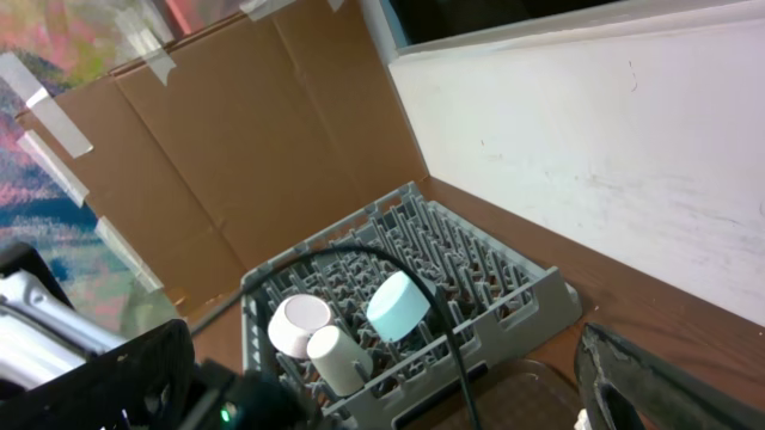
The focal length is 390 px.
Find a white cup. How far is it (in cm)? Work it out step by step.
Location: (304, 312)
Opposite edges: (279, 350), (317, 298)
Size in the image = sqrt((317 - 279)^2 + (350 - 298)^2) = 64 px
Real size: about 10.9 cm
Distance = focal length * real size / size in the image = 390 * 10.9 / 64 = 66.4 cm
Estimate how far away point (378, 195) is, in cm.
113.7
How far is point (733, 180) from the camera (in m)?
0.40
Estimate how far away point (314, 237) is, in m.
0.91
